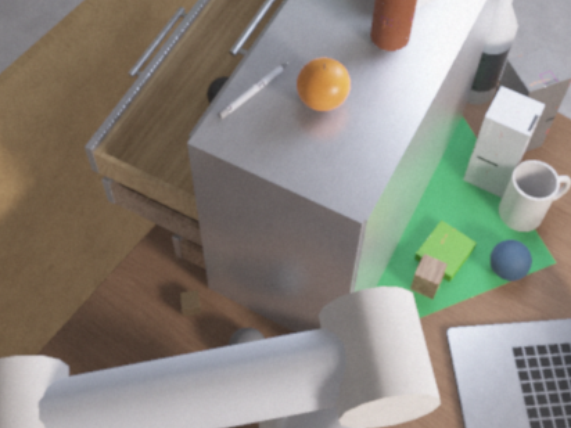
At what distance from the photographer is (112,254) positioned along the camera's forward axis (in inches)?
89.48

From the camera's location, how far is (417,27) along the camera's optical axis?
1.18 meters

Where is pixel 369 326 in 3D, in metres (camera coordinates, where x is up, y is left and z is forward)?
(-0.107, -0.080, 0.868)

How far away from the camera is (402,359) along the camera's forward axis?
0.85 metres

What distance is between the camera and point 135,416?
86.8 cm

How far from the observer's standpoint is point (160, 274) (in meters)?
1.48

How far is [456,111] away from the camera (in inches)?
58.68

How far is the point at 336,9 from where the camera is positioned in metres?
1.19

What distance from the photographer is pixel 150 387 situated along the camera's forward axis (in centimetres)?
87.3

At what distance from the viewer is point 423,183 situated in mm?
1480

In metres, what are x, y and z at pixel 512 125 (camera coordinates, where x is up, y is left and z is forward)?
(0.139, -0.354, 1.388)
